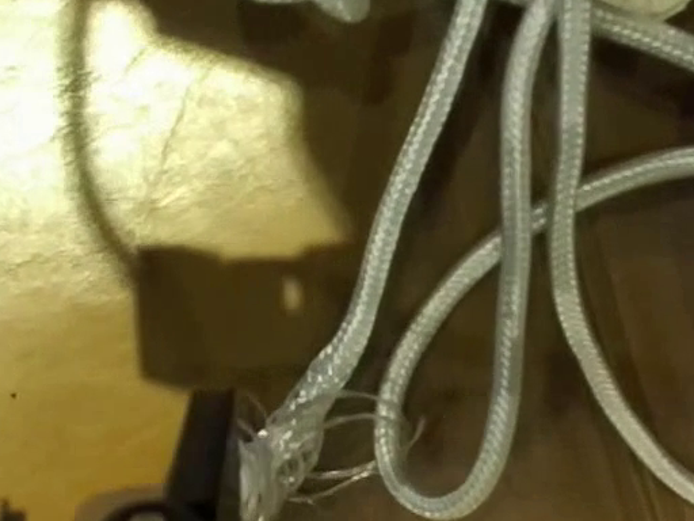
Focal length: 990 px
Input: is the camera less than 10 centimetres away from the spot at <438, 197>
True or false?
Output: False.
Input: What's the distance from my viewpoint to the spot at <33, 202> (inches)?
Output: 8.8 inches.
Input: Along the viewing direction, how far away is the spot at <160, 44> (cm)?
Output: 21.4 centimetres.
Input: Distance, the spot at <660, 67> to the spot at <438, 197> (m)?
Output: 0.053 metres.
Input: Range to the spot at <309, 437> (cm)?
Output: 23.0 centimetres.
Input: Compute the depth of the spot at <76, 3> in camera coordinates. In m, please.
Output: 0.213 metres.
